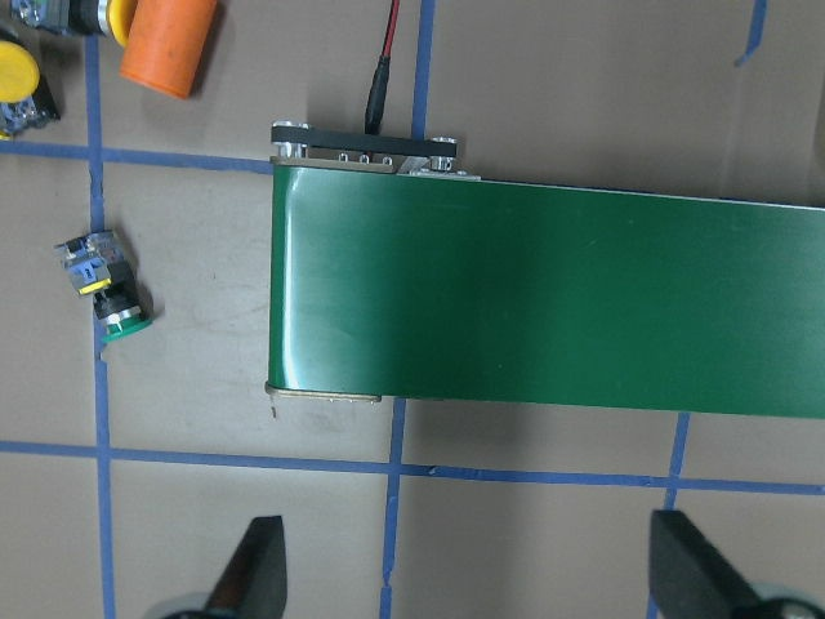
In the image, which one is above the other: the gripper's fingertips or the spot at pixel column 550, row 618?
The gripper's fingertips.
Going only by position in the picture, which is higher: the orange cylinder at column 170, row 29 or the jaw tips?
The orange cylinder at column 170, row 29.
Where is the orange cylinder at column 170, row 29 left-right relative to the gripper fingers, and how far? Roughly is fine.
18 cm left.
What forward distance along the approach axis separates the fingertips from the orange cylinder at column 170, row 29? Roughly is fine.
27 cm.
